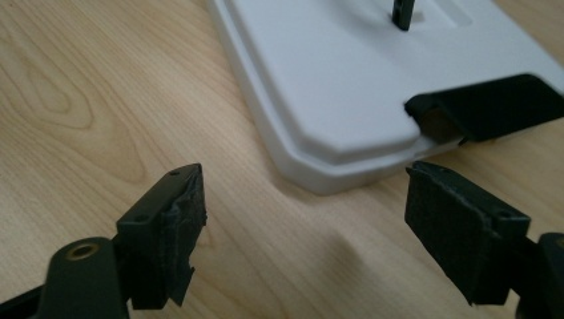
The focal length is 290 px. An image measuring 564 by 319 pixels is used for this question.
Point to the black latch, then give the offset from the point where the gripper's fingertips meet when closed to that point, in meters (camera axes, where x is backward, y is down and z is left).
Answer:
(483, 108), offset (-0.007, -0.030, -0.075)

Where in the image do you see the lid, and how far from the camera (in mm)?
(346,73), 129 mm

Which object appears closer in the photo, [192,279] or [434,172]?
[434,172]

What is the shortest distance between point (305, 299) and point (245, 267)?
1.01 inches

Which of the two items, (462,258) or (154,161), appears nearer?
(462,258)

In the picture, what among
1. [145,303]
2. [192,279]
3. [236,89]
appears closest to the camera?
[145,303]

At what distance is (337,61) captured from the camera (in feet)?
0.434

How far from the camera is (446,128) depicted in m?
0.136

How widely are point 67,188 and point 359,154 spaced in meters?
0.116

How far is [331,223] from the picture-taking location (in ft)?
0.412

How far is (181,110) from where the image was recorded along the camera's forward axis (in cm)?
13.9

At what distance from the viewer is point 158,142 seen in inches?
5.07

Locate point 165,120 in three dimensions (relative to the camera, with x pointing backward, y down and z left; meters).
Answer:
(-0.135, -0.019, 0.054)

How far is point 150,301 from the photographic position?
65 millimetres

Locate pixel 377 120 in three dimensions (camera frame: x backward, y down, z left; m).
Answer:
(-0.119, -0.017, -0.040)

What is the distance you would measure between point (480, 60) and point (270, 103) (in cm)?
11.7

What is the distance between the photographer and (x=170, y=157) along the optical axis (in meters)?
0.126

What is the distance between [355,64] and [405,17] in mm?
47

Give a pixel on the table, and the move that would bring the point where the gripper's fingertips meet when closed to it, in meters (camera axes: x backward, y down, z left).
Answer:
(100, 80), offset (-0.026, -0.047, 0.096)

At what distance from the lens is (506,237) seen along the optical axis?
62 millimetres
